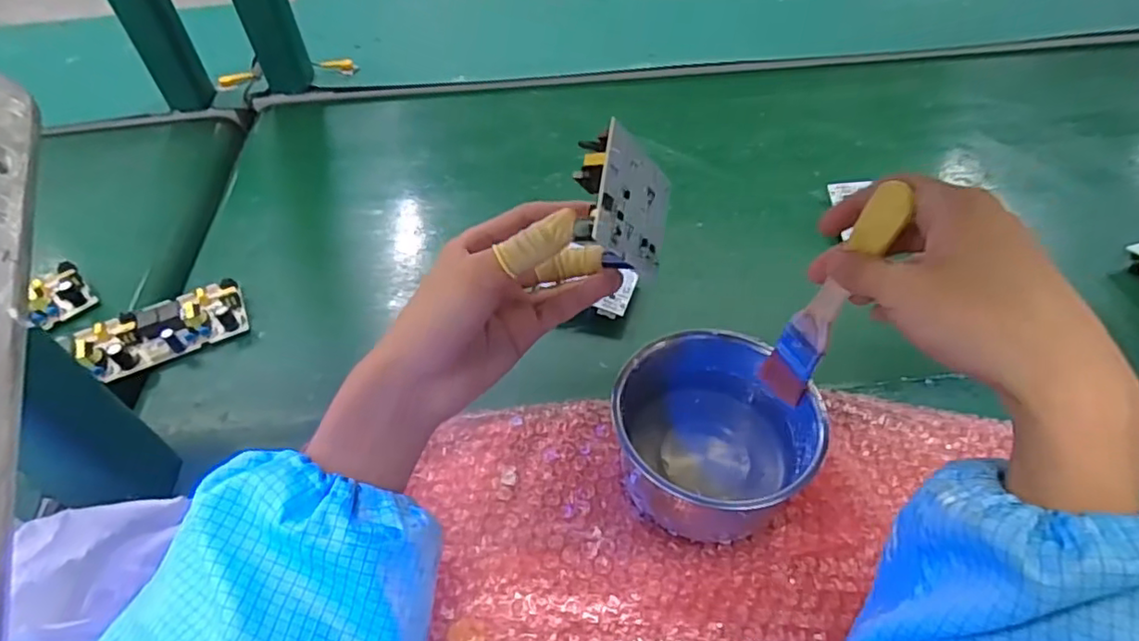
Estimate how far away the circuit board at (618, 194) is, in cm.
33.3
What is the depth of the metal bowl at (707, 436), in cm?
38.4
